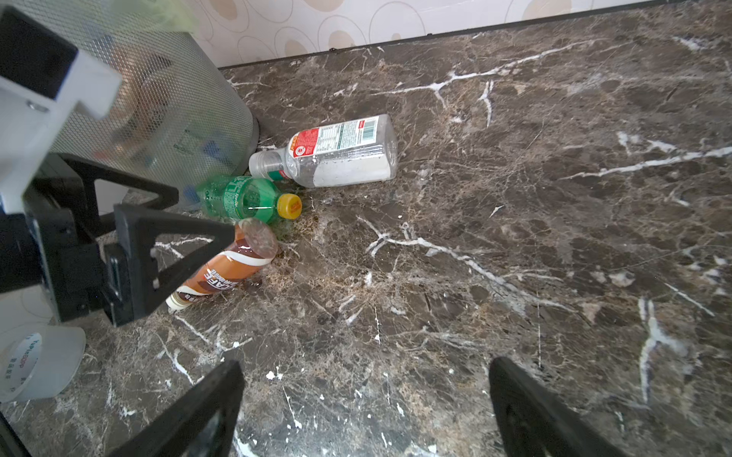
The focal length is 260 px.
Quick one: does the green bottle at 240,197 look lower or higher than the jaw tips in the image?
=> In the image, the green bottle at 240,197 appears higher than the jaw tips.
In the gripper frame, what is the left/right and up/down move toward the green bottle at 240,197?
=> In gripper coordinates, pointing the fingers straight at the green bottle at 240,197 calls for a shift of 15.9 centimeters left and 2.5 centimeters down.
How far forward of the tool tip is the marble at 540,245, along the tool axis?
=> Around 14.9 centimeters to go.
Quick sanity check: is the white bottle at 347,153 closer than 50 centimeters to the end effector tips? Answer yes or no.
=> Yes.
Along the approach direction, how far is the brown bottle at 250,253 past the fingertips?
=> Around 18.4 centimeters forward.
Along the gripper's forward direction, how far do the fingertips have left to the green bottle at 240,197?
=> Looks like 24.0 centimeters.
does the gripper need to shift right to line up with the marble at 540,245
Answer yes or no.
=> Yes.
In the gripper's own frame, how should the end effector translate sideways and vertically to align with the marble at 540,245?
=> To line the gripper up with the marble at 540,245 in its own frame, it should move 16.5 centimeters right and 3.5 centimeters down.
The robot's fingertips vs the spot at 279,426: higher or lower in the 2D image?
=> The robot's fingertips are higher in the 2D image.
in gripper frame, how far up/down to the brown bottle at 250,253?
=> The up/down offset of the brown bottle at 250,253 from the tool axis, in the gripper frame, is 6.7 centimeters down.
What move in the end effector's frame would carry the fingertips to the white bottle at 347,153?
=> Move 2.2 centimeters left, 2.8 centimeters up and 23.2 centimeters forward.
